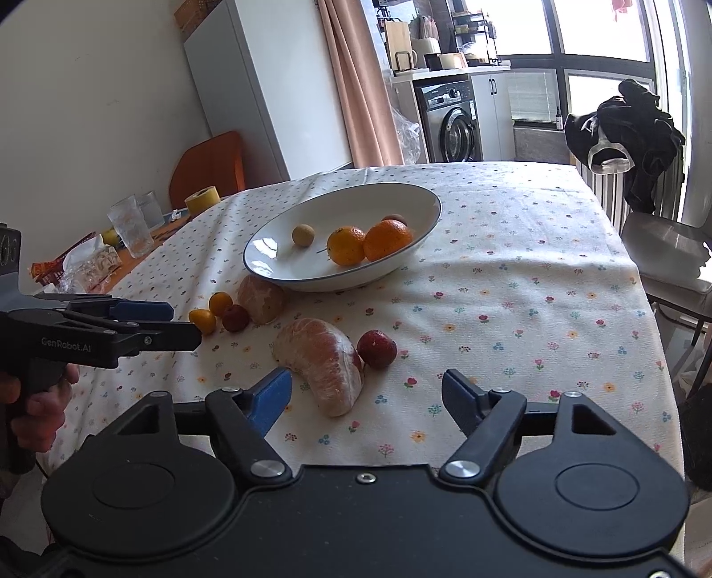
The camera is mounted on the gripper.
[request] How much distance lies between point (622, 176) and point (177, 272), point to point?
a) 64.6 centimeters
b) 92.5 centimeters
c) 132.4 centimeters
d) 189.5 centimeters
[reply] c
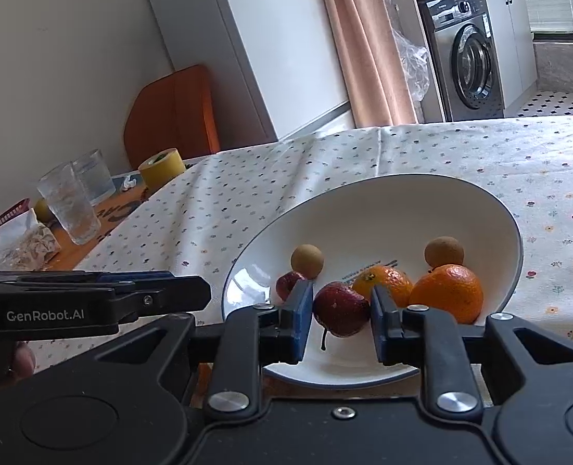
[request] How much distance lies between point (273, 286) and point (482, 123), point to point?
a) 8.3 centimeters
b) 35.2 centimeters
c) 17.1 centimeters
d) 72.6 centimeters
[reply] b
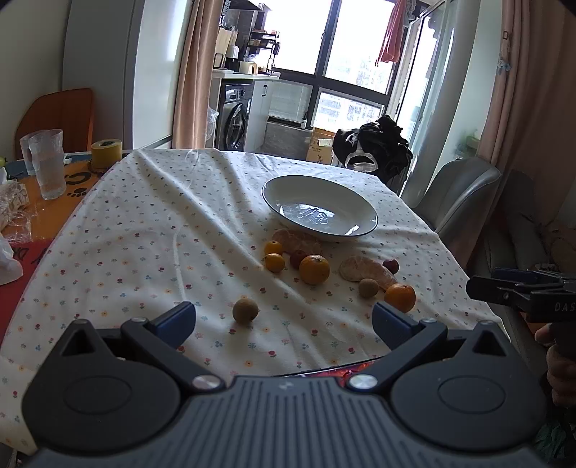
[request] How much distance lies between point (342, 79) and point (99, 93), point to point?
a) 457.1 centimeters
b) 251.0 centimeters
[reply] b
